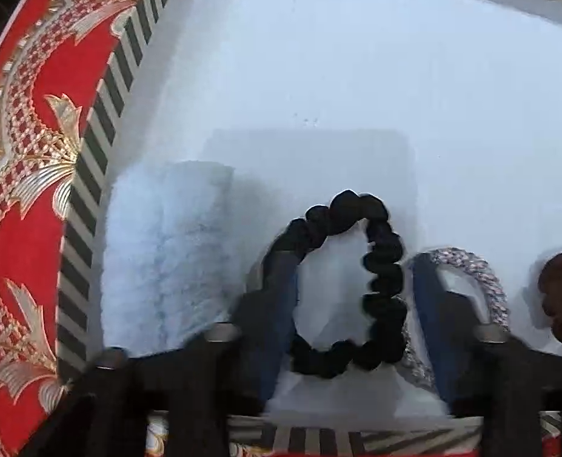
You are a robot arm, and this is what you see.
Prompt: I want to know how far pixel (307, 130) is from the camera.
A) 0.10 meters B) 0.26 meters C) 0.42 meters D) 0.16 meters
Response: D

Prompt: which is nearer, pixel (515, 367) or pixel (173, 223)
A) pixel (515, 367) B) pixel (173, 223)
Response: A

Prompt: Which one is closer up, pixel (225, 284) or pixel (54, 309)?
A) pixel (54, 309) B) pixel (225, 284)
Response: B

Prompt: Is pixel (559, 197) nearer than 0.2 meters to the camera or not?
A) Yes B) No
Response: A

Prompt: For this image, determine the depth of pixel (234, 209).
A) 0.28 meters B) 0.16 meters
Response: B

